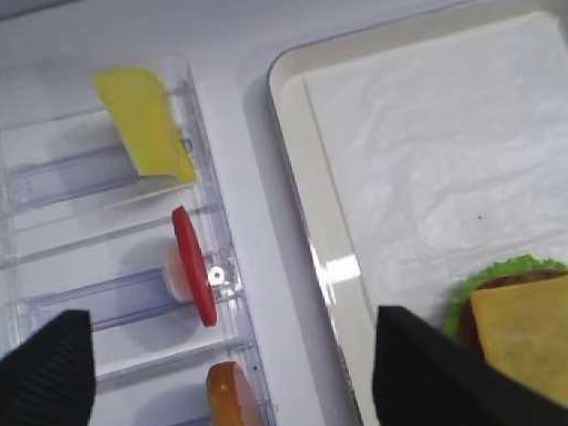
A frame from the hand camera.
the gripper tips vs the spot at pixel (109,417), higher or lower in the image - higher
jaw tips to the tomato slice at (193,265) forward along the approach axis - 21.9 centimetres
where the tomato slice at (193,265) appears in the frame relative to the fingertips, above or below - above
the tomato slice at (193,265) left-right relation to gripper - left
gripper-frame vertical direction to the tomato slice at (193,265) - down
